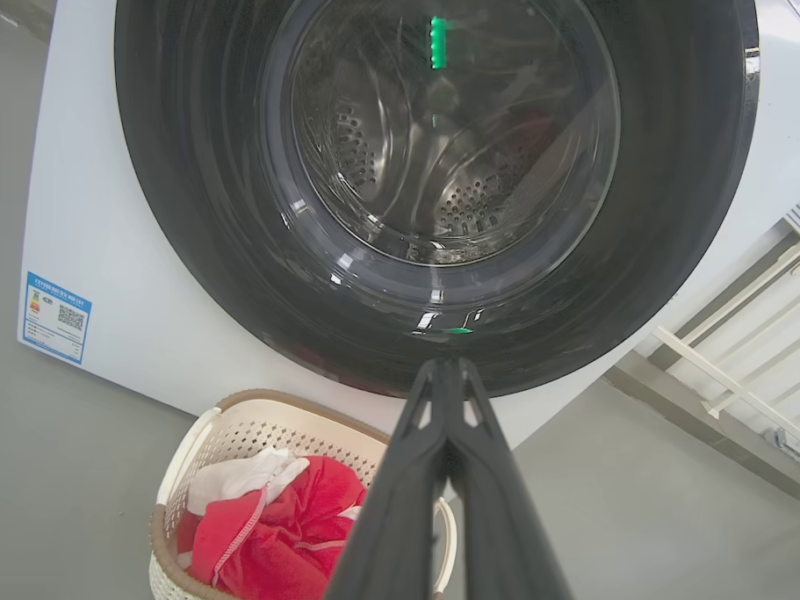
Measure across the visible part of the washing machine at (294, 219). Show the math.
Real size ≈ 70.6 cm
Endpoints: (26, 219), (777, 219)
Apparent size = 777 - 26 = 751 px
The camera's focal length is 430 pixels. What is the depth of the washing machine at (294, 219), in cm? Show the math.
Depth = focal length * real size / apparent size = 430 * 70.6 / 751 = 40.4 cm
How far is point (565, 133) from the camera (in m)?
0.355
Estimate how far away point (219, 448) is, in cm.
46.4
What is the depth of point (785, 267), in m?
1.236
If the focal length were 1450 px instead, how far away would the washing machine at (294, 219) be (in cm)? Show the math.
Depth = focal length * real size / apparent size = 1450 * 70.6 / 751 = 136.3 cm
